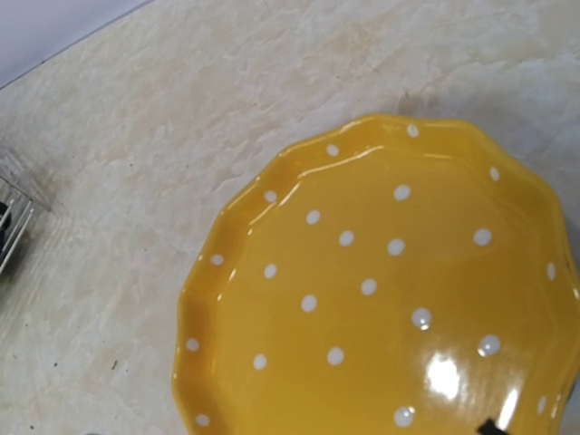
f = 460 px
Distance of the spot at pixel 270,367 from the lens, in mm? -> About 215 mm from the camera.
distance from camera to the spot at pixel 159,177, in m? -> Close to 0.372 m.
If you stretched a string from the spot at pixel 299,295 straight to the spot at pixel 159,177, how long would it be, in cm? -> My estimate is 20.0 cm.
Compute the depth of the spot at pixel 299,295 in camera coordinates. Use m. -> The spot at pixel 299,295 sits about 0.221 m away.
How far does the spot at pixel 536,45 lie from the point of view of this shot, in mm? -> Somewhere near 248 mm.
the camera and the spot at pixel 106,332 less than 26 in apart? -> Yes
